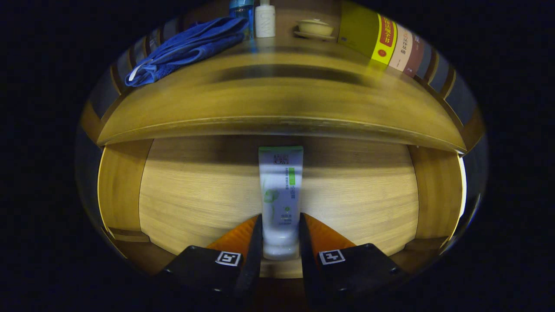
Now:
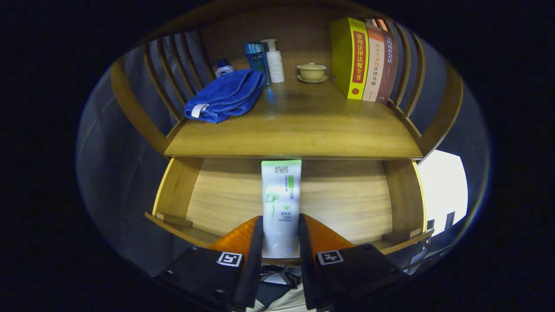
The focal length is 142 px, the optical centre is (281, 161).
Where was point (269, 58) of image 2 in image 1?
[258, 12]
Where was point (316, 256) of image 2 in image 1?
on the gripper
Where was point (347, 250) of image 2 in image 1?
on the gripper
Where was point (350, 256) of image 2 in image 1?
on the gripper
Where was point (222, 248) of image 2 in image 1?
on the gripper
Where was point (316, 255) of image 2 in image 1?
on the gripper
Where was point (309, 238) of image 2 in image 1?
on the gripper
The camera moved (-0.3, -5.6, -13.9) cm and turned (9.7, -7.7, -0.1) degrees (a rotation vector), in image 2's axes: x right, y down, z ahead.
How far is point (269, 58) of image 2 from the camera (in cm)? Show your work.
Match in image 1: (258, 12)
Lens distortion: too large to triangulate
Depth by eye ≈ 32.2 cm
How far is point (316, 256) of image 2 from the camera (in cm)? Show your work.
Match in image 1: it moves with the camera, so can't triangulate
Depth by eye ≈ 6.4 cm
